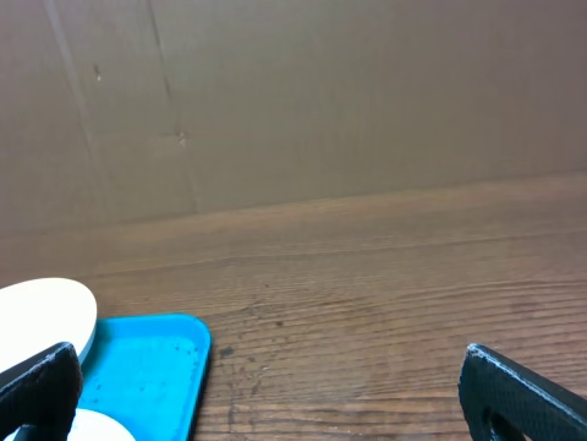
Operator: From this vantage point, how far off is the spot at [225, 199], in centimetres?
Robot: Estimated at 63.2 cm.
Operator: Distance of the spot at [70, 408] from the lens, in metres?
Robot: About 0.088 m.
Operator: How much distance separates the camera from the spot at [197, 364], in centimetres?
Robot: 33.5 cm.
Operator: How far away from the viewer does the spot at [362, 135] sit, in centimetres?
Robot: That's 58.9 cm.
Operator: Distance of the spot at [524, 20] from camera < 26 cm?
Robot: nope
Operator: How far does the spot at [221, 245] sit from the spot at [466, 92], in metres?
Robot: Straight line: 0.399 m.
